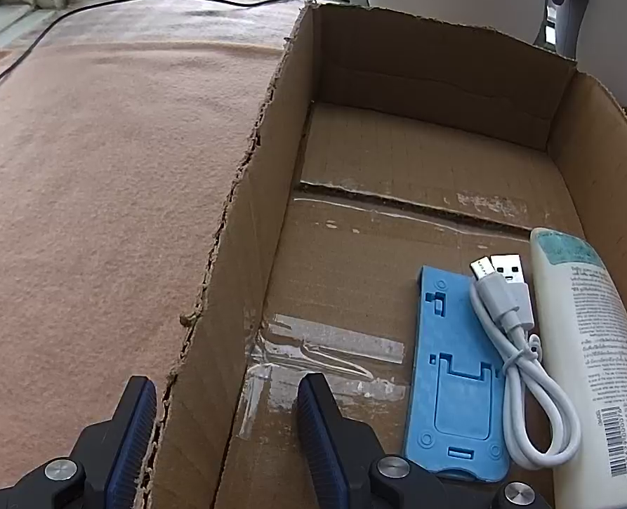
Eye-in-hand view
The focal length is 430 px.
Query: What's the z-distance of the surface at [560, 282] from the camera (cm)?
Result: It's about 14.1 cm away.
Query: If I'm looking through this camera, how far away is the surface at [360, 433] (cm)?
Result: Looks like 9.2 cm.
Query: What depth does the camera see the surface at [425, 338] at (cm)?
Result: 14.0 cm.
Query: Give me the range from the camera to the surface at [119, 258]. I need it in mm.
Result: Somewhere near 161 mm.
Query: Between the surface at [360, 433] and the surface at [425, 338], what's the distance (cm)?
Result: Around 5.6 cm, point to point.
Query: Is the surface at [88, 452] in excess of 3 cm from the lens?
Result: Yes.
